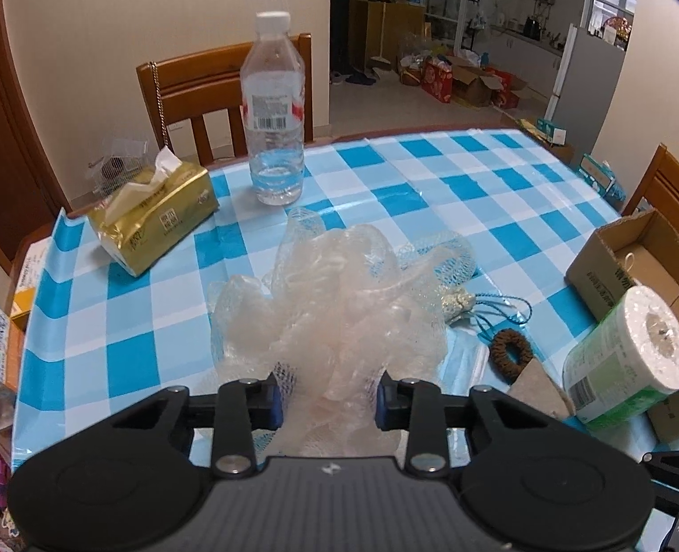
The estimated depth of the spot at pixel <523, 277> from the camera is 33.9 cm.
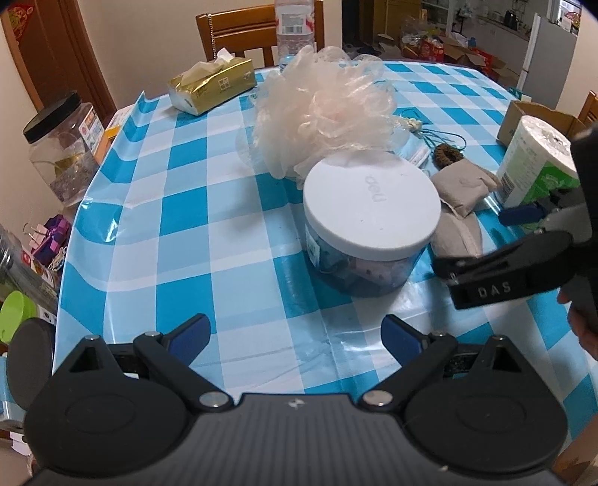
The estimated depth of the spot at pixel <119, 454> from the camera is 3.5 cm.
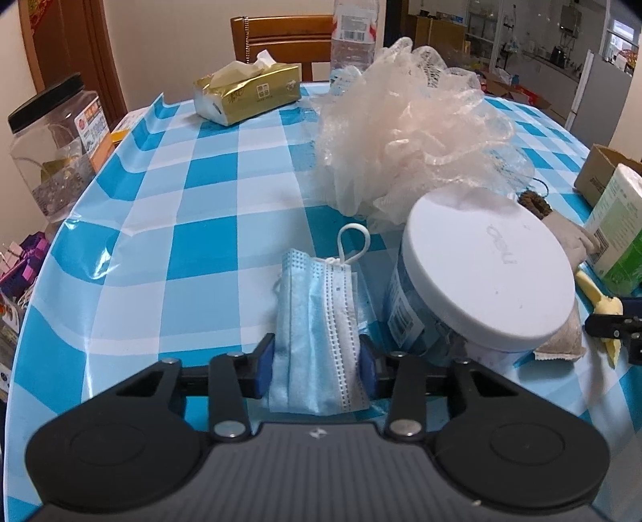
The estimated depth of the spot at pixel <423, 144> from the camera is 14.4 cm.
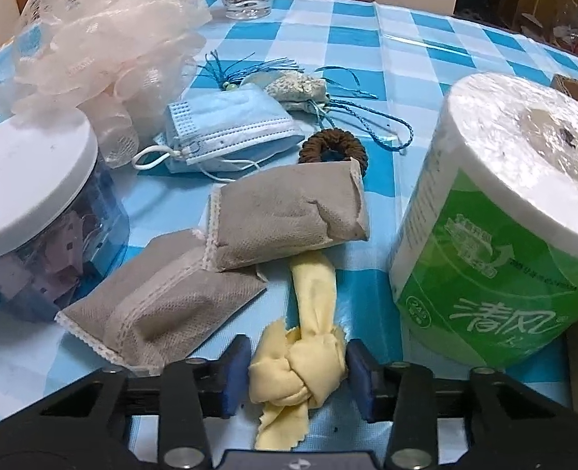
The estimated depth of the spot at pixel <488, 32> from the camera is 46.0 cm.
